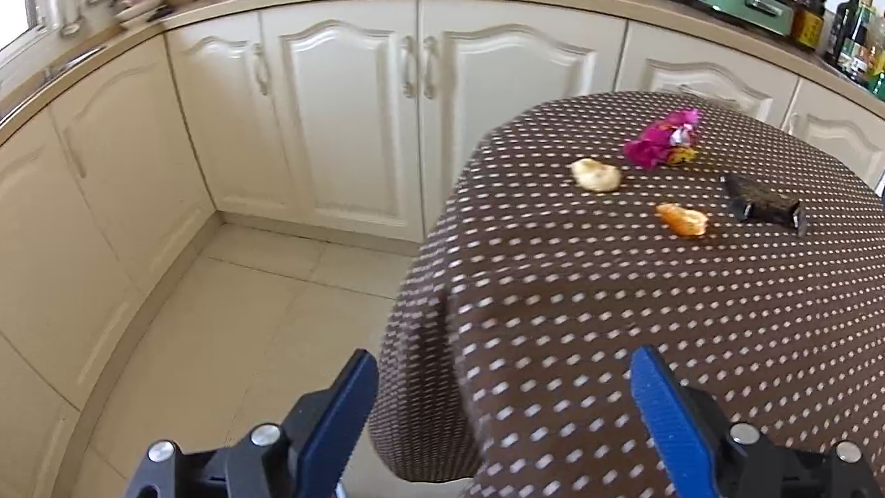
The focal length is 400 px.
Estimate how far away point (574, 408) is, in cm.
15.9
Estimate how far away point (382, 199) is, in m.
1.037
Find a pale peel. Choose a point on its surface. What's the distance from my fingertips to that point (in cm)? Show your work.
Where the fingertips would meet: pixel (502, 353), depth ≈ 13.1 cm
Pale peel: pixel (595, 176), depth ≈ 27.9 cm
Ahead = object depth - fingertip depth = 27.9 - 13.1 = 14.8 cm
Right of the fingertips ≈ 6.6 cm
Down from the fingertips ≈ -8.7 cm
Total distance = √(ahead² + right² + down²) = √(14.8² + 6.6² + (-8.7)²) = 18.4 cm
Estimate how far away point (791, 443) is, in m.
0.144
